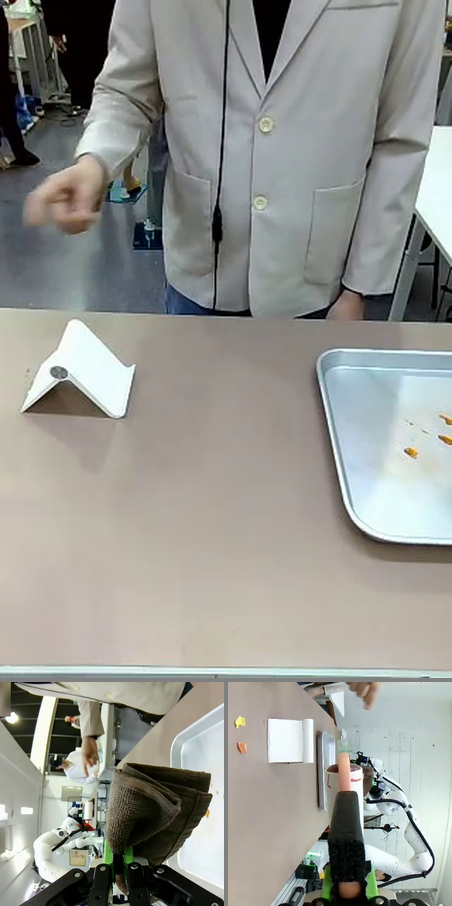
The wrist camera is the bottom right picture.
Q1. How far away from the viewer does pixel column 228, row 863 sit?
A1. ~32 centimetres

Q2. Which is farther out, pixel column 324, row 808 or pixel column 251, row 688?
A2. Pixel column 324, row 808

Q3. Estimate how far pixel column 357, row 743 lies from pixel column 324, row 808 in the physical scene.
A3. ~323 centimetres

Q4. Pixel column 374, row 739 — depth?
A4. ~392 centimetres

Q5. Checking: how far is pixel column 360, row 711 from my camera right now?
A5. ~387 centimetres

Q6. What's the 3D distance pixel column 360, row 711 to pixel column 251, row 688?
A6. ~379 centimetres

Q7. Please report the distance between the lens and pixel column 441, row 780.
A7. ~383 centimetres

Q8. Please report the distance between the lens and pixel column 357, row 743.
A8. ~397 centimetres

